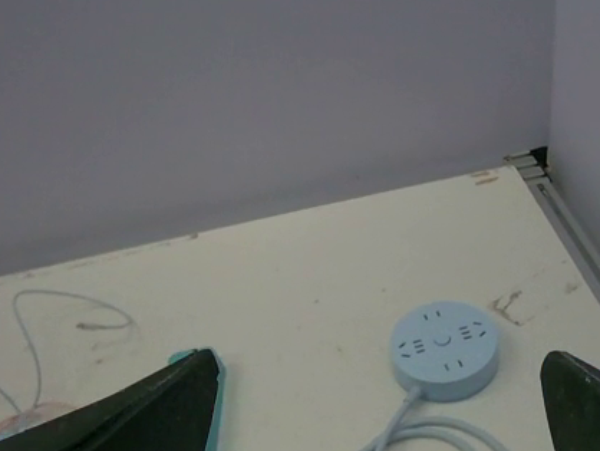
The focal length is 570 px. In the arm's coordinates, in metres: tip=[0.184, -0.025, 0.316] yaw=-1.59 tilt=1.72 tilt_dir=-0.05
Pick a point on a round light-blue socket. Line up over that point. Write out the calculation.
Round light-blue socket: at (444, 348)
Spot straight below the gripper: below the image
Error right in the image ~ 0.012 m
Error up in the image ~ 0.254 m
Image right, in the arm's axes = (cos(yaw), sin(yaw)) = (cos(-1.59), sin(-1.59)) = (-0.019, -1.000)
Image up, in the arm's axes = (-sin(yaw), cos(yaw)) = (1.000, -0.019)
Move = error right * image right + error up * image up = 0.012 * (-0.019, -1.000) + 0.254 * (1.000, -0.019) = (0.254, -0.017) m
Goal = tip + move = (0.184, -0.025) + (0.254, -0.017) = (0.438, -0.042) m
Distance to move = sqrt(0.254**2 + (-0.017)**2) = 0.255 m
Already lined up (within 0.02 m)? 0.255 >= 0.02, so no
